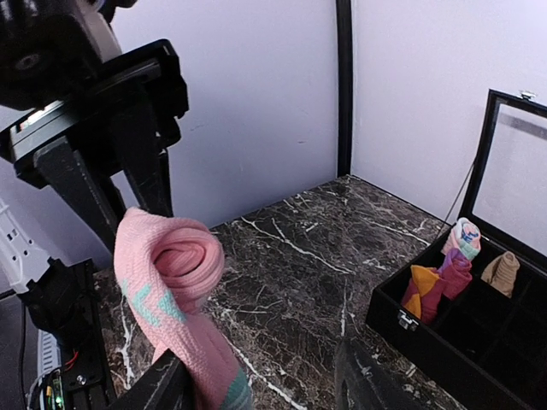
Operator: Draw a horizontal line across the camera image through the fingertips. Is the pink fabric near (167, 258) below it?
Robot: No.
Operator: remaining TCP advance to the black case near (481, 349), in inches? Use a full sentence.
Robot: Depth-wise, along the approach, the black case near (481, 349) lies in front of the fingers by 4.4 in.
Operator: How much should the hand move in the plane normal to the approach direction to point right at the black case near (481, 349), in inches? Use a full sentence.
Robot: In gripper coordinates, pointing the fingers straight at the black case near (481, 349) calls for a shift of 11.3 in to the right and 8.2 in down.
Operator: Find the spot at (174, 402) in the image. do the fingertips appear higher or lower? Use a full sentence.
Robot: In the image, the fingertips appear higher than the spot at (174, 402).
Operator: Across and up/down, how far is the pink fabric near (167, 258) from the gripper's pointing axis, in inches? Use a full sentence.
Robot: The sideways and vertical offset from the gripper's axis to the pink fabric near (167, 258) is 1.3 in to the left and 1.1 in up.
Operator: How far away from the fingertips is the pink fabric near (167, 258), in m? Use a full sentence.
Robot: The Euclidean distance from the gripper fingertips to the pink fabric near (167, 258) is 0.048 m.
